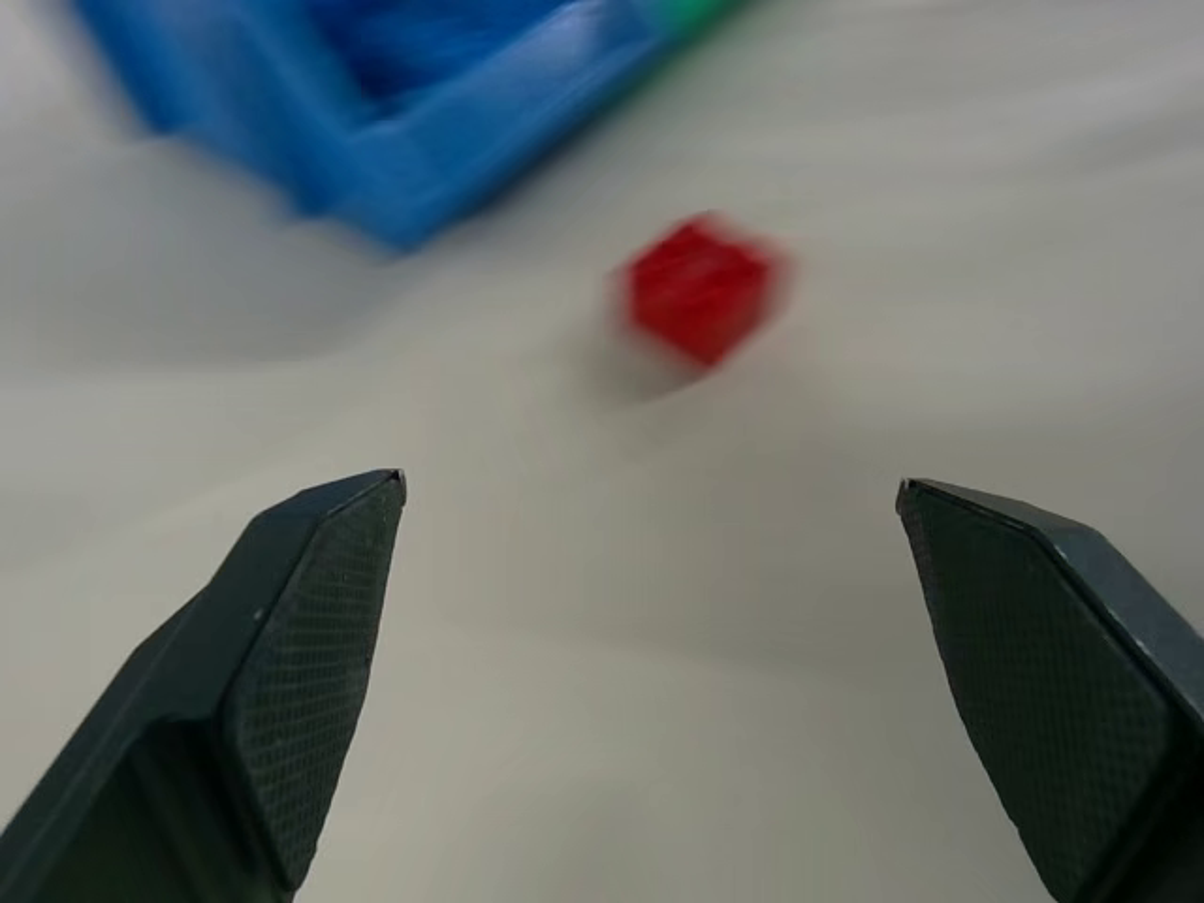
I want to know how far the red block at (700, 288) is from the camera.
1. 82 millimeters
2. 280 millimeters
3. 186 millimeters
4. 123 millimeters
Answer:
3.
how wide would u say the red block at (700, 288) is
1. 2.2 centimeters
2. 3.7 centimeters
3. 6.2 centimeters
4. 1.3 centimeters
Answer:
2.
